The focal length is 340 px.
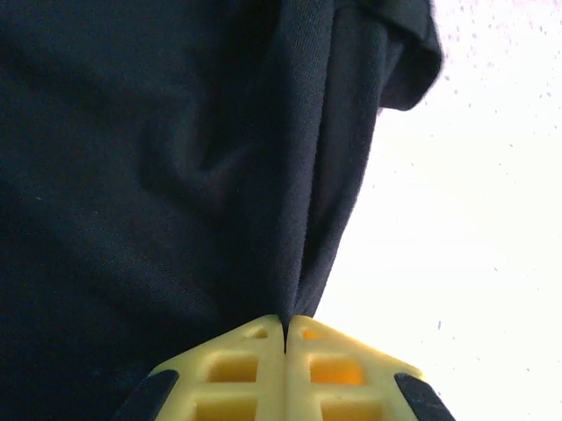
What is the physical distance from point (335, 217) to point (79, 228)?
0.084 meters

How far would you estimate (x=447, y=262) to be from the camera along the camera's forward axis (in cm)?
16.9

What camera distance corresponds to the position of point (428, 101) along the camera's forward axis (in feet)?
0.652

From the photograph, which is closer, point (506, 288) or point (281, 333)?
point (281, 333)

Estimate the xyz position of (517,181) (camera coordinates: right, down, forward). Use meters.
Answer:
(0.140, -0.017, 0.200)

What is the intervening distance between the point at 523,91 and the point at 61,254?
27.7cm

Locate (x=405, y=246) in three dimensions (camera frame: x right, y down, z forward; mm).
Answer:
(60, 17, 165)

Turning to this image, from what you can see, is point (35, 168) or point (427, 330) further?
point (427, 330)

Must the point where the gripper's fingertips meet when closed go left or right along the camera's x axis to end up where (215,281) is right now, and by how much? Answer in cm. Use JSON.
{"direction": "left", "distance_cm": 2.4}

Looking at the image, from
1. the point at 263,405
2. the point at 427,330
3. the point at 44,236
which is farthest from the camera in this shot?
the point at 427,330

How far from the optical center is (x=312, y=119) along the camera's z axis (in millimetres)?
106

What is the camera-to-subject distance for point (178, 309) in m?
0.110

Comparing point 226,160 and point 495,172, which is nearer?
point 226,160

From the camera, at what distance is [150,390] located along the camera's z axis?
58mm

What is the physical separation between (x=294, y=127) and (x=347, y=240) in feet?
0.232

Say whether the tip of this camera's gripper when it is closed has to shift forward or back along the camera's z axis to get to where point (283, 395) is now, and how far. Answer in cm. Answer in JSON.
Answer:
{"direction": "back", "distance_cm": 3.5}

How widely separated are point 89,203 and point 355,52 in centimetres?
10.6

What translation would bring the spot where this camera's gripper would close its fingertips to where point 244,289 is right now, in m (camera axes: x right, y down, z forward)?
(-0.013, -0.009, 0.016)

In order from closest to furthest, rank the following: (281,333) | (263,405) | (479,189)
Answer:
1. (263,405)
2. (281,333)
3. (479,189)

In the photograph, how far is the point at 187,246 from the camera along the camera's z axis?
0.120 m

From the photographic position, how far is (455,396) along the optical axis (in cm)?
15.0

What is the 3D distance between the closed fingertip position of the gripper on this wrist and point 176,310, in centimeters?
3.9

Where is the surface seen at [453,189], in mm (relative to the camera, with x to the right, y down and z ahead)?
(94, -11, 185)

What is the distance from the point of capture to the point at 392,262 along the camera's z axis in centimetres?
16.1

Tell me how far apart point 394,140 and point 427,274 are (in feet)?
0.235

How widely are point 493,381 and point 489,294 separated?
4.0cm

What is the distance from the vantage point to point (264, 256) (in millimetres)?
104
